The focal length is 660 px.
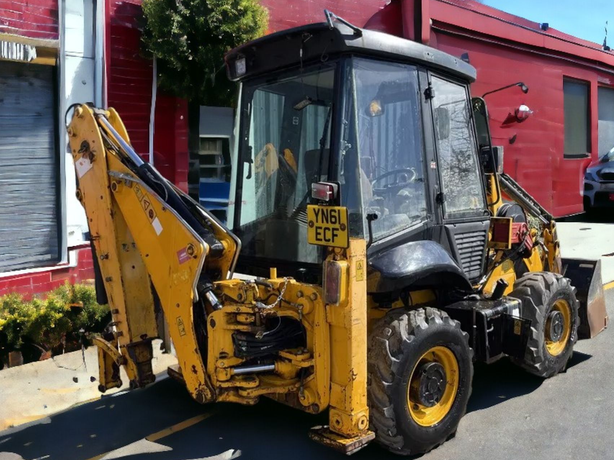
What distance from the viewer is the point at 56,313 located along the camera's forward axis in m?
6.38

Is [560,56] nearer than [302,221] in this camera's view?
No

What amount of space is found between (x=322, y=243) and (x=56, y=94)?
5.71 m

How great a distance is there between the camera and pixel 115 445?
4511 millimetres

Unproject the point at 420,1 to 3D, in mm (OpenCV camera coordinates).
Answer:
(2050, -4143, 12007)

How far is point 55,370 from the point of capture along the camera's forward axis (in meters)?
6.05

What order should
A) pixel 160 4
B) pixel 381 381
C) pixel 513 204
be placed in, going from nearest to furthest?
pixel 381 381, pixel 513 204, pixel 160 4

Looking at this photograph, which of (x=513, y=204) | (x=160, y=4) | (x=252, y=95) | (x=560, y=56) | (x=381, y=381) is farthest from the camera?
(x=560, y=56)

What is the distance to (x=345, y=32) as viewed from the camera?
4014 millimetres

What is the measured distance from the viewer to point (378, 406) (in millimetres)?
3902

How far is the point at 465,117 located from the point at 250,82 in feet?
5.58

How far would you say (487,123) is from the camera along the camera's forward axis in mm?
5462

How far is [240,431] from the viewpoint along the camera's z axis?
4638 millimetres

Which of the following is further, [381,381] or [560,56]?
[560,56]

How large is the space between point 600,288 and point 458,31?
8193mm

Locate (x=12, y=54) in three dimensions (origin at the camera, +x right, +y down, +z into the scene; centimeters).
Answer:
(-333, -199, 753)

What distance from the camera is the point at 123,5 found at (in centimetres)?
873

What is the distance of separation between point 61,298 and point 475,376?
4.13 metres

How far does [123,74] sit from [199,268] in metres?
5.62

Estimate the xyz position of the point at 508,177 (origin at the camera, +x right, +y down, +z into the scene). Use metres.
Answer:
(2.03, -0.53, 6.65)

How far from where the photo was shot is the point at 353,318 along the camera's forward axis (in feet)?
12.2

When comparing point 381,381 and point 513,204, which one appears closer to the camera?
point 381,381

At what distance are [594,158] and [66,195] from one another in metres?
15.2
